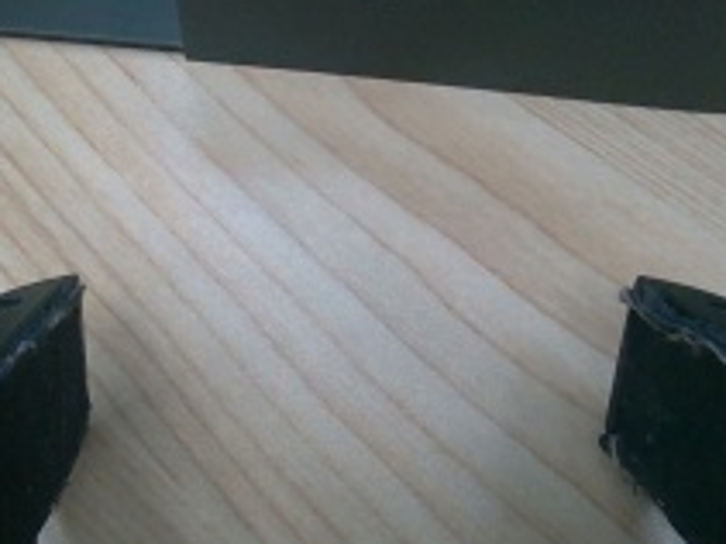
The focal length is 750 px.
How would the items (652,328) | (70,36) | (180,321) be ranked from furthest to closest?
1. (70,36)
2. (180,321)
3. (652,328)

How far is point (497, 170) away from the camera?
12.9 centimetres

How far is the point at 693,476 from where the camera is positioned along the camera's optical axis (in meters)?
0.08

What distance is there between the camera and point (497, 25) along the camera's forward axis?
0.13m

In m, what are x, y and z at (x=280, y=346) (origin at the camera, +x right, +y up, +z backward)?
(-0.012, -0.011, -0.109)

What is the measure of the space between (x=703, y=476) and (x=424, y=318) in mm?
47

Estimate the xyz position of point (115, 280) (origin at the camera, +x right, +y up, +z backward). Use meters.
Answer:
(-0.038, -0.001, -0.112)

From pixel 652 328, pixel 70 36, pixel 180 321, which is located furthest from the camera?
pixel 70 36

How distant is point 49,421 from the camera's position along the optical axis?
0.08m

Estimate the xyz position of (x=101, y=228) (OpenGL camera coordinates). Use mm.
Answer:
(-42, 7, -116)

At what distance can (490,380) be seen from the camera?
4.33 inches

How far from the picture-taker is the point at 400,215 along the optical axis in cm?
12.3

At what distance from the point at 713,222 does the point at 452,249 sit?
0.141ft

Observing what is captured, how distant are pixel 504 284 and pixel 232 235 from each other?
0.141 feet

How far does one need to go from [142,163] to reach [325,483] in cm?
6.1

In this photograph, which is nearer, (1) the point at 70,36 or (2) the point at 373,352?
(2) the point at 373,352

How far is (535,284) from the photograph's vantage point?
0.389ft

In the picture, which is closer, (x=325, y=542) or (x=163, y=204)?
(x=325, y=542)

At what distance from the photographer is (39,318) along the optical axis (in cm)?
7.7

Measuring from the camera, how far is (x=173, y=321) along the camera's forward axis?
0.11m

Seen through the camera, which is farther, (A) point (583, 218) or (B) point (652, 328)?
(A) point (583, 218)

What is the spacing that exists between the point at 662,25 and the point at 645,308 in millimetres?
60
